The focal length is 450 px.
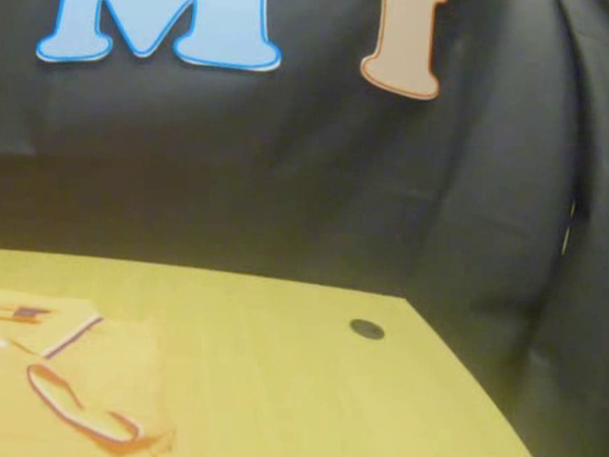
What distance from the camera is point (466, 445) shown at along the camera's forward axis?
397 millimetres

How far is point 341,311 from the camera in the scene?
0.651 metres

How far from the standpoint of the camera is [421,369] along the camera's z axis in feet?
1.750

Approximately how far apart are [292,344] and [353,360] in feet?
0.263

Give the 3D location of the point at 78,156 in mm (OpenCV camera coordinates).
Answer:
(-320, -139, 583)

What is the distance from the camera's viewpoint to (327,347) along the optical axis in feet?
1.728

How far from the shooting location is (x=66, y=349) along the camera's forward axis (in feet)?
1.205

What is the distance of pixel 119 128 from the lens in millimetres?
590

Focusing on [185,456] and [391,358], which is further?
[391,358]

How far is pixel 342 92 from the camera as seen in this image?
66.1 cm

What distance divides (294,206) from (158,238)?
22.2 cm

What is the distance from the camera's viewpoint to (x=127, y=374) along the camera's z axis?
356 mm

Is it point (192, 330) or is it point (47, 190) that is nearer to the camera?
point (192, 330)

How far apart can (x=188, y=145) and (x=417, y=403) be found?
496 mm

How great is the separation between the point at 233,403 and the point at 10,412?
0.206 metres

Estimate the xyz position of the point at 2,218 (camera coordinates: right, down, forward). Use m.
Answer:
(-0.463, -0.043, 0.568)

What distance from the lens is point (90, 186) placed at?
1.965 feet

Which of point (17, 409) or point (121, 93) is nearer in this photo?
point (17, 409)

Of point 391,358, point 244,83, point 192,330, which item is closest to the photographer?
point 192,330

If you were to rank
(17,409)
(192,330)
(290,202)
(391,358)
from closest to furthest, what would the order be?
(17,409), (192,330), (391,358), (290,202)

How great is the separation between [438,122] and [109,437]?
0.710 meters

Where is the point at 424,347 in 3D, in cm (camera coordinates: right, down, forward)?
(18.4, 17.8, 60.2)

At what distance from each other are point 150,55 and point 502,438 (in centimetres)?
72.7
